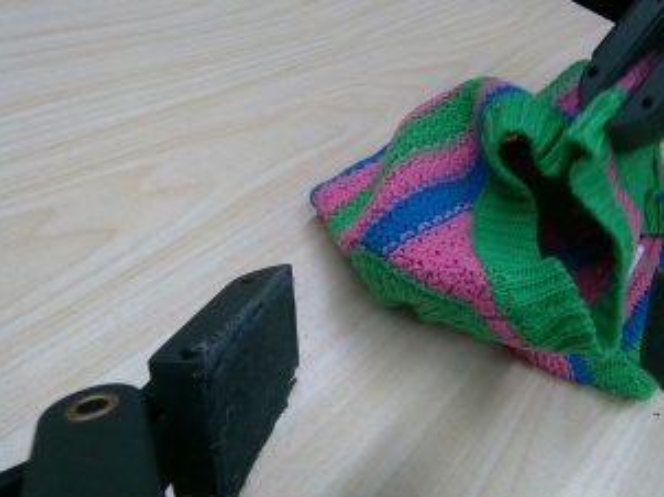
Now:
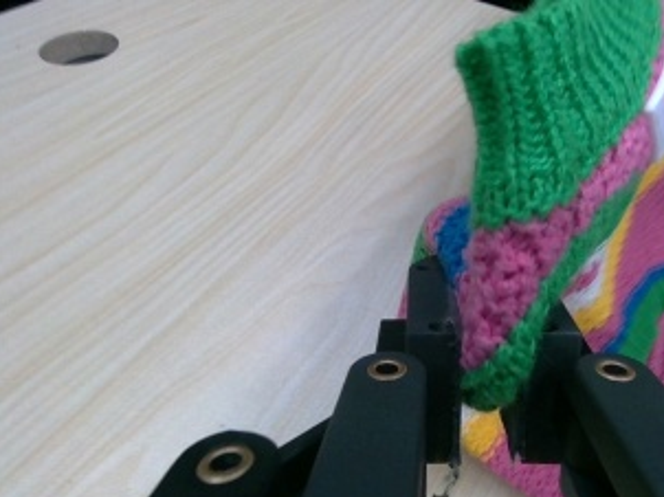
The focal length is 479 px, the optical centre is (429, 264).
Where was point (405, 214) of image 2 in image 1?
[419, 85]
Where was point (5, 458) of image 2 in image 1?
[41, 142]
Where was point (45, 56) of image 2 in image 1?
out of view
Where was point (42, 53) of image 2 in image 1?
out of view
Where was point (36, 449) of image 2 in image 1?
[67, 144]
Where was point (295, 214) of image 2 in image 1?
[324, 60]
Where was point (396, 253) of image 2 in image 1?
[405, 108]
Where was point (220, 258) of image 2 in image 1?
[253, 70]
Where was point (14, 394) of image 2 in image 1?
[55, 106]
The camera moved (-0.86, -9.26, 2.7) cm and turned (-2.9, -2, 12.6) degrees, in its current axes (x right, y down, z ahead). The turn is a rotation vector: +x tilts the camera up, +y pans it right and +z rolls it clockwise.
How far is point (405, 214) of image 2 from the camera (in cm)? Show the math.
Same point in image 1: (419, 85)
Lens distortion: small
With the camera's turn undone = (419, 85) rotated by (2.9, 2, -12.6) degrees = (393, 62)
Disparity in y = 62 − 214 = -152 px
Pixels from centre = 62 − 264 = -202 px
Depth = (focal length × move down − pixels from centre × move ahead) ÷ disparity = (479 × (-9.26) − (-202) × 2.7) ÷ (-152) = (-4435.54 − (-545.4)) ÷ (-152) = -3890.14 ÷ (-152) = 25.6 cm
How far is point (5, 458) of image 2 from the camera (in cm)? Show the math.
Same point in image 1: (41, 142)
Lens distortion: small
With the camera's turn undone = (41, 142) rotated by (2.9, 2, -12.6) degrees = (45, 205)
Disparity in y = 205 − 458 = -253 px
Pixels from centre = 205 − 264 = -59 px
Depth = (focal length × move down − pixels from centre × move ahead) ÷ disparity = (479 × (-9.26) − (-59) × 2.7) ÷ (-253) = (-4435.54 − (-159.3)) ÷ (-253) = -4276.24 ÷ (-253) = 16.9 cm
